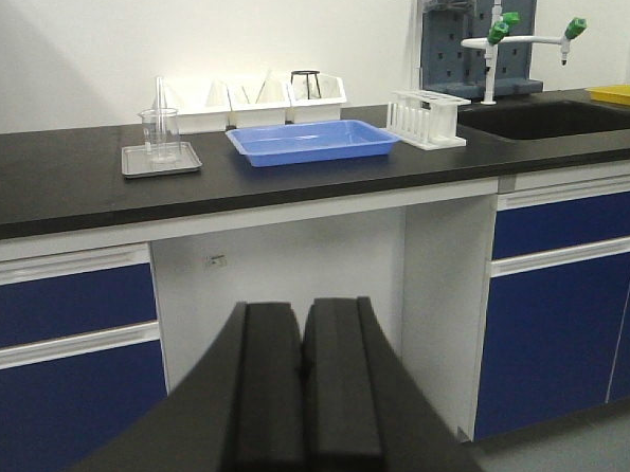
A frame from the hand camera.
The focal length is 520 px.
how far apart the point at (452, 177) and the point at (227, 251)
(in m)
0.59
Is it the point at (586, 415) or the point at (325, 201) that's farther from the camera?
point at (586, 415)
Roughly how far is the point at (574, 355) from the point at (438, 307) in the actual scene? (in m)
0.32
Along the viewing direction, how far away is the point at (227, 251)? (in m)
1.28
